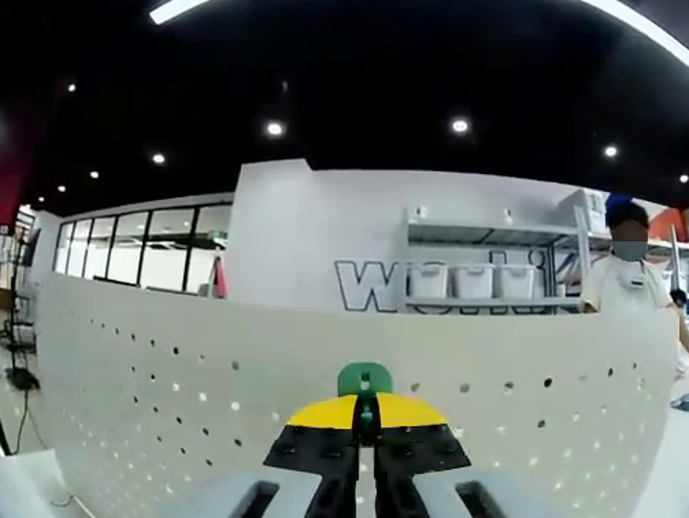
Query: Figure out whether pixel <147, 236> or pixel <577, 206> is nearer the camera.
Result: Pixel <577, 206>.
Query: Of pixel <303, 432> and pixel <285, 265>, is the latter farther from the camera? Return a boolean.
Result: True
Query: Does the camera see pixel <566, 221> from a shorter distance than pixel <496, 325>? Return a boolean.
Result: False
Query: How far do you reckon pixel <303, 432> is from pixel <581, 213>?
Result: 2.60 metres.
